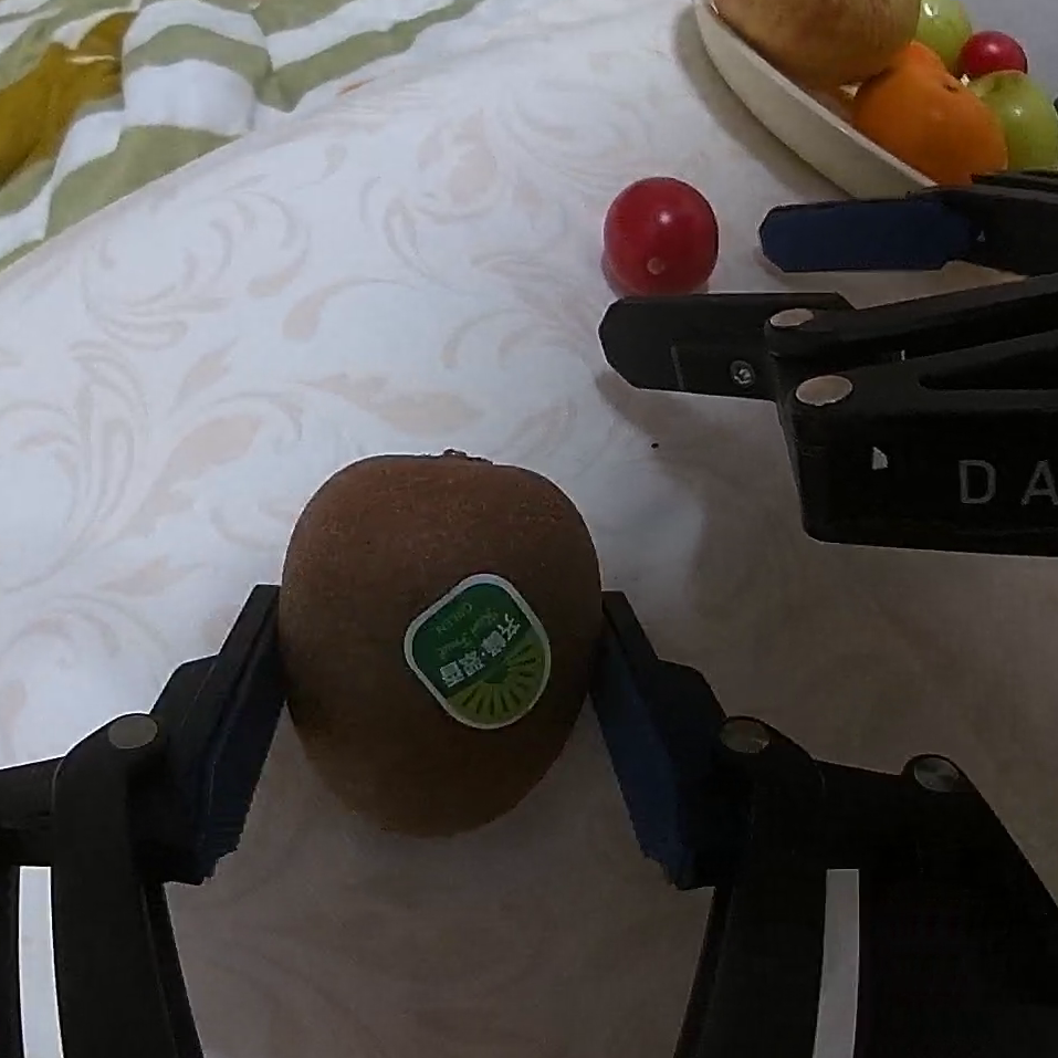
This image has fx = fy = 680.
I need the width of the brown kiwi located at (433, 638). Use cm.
4.8 centimeters
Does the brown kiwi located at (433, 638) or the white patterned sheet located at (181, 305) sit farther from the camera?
The white patterned sheet
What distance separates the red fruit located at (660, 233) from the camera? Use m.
0.146 meters
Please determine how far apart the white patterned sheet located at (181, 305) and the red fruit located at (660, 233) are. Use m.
0.117 meters
